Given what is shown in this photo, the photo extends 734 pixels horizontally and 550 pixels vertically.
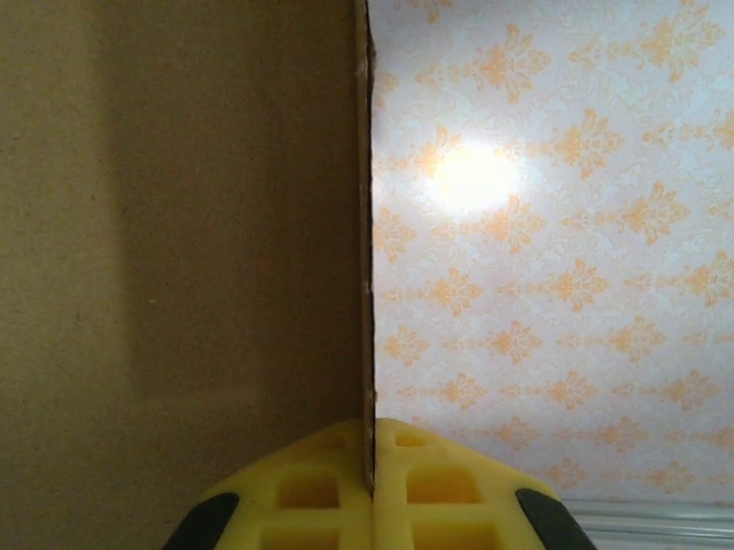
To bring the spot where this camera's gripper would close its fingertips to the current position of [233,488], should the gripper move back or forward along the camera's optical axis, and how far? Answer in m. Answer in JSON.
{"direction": "back", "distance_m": 0.028}

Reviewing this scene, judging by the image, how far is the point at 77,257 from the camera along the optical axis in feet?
0.34

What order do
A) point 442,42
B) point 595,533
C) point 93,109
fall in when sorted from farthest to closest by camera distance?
1. point 595,533
2. point 442,42
3. point 93,109

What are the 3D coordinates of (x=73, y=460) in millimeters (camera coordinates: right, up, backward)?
(-76, -48, -114)

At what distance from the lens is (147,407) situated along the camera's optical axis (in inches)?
4.39

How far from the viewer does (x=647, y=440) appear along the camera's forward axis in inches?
21.11

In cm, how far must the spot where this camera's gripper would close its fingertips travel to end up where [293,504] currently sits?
2.5

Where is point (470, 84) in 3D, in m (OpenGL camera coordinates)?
(0.084, 0.158, -0.377)

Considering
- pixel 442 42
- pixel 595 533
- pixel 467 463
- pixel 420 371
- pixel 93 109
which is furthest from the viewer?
pixel 595 533

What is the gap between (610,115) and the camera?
1.221ft

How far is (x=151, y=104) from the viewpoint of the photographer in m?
0.10

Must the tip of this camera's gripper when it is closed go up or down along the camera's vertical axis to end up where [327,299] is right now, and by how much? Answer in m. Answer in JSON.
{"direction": "up", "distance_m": 0.028}

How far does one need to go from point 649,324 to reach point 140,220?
1.641 ft

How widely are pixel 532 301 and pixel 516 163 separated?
0.493ft

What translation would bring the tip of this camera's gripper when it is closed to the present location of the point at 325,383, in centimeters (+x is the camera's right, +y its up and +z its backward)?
(-1.2, 0.8, -1.7)

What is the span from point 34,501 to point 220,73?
0.12 m

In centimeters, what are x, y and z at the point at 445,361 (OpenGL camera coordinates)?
(8.6, -10.6, -52.5)

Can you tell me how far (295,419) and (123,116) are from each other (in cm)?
8.1

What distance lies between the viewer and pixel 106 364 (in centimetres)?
10.9

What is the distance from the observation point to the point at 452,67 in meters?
0.37

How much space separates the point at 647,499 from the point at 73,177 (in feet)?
2.38

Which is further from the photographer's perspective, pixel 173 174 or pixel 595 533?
pixel 595 533

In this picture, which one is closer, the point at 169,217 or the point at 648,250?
the point at 169,217

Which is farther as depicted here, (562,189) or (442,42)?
(562,189)

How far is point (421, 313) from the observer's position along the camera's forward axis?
0.50 m

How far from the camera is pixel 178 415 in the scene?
0.11m

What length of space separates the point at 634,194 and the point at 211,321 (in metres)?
0.41
